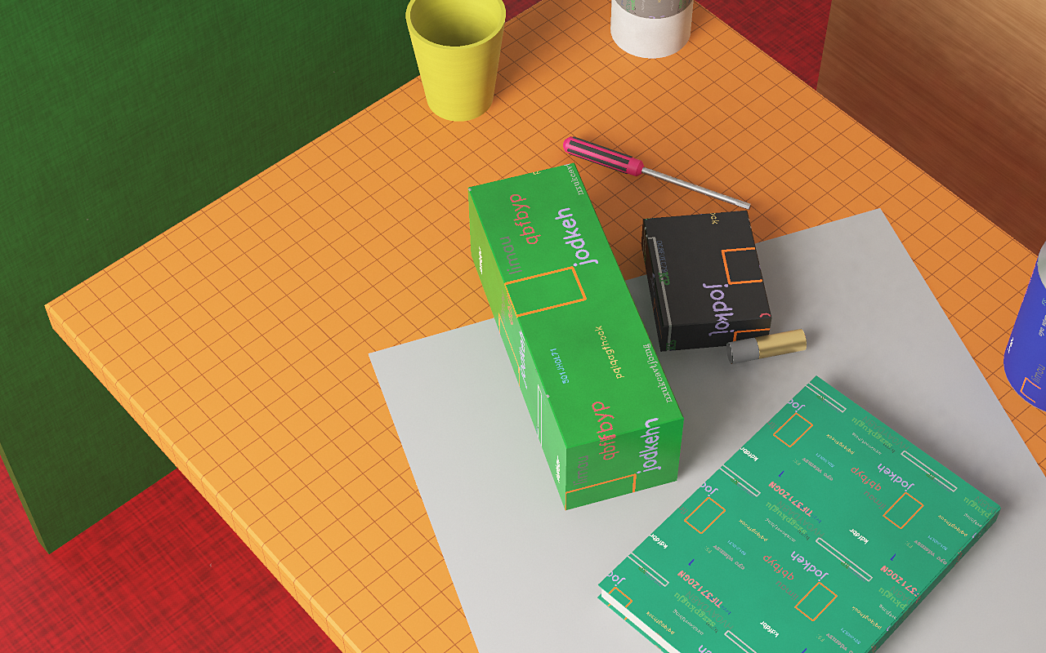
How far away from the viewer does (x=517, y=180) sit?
1.183 meters

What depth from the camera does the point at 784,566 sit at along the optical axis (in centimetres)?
107.4

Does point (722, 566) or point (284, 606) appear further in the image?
point (284, 606)

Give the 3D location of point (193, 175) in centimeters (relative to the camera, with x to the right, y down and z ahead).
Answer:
(-29.2, -13.4, 161.5)

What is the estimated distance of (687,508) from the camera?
1099 millimetres

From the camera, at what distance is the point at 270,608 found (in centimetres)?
179.4

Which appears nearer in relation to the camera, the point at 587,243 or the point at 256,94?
the point at 587,243

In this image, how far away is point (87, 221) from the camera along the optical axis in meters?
1.558

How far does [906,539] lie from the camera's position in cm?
108.5

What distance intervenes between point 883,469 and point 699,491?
0.115 meters

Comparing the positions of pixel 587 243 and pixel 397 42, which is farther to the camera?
pixel 397 42

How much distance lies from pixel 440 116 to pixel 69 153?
358 millimetres

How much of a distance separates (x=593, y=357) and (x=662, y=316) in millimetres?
89

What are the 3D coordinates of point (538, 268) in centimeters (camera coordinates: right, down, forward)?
(0.9, -3.6, 114.0)

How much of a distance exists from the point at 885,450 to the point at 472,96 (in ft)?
1.280

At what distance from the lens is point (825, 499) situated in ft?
3.615

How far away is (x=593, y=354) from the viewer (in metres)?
1.100

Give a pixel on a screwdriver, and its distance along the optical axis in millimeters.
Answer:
(634, 166), 1270 millimeters

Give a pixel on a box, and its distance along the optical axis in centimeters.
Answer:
(704,280), 118.8 centimeters
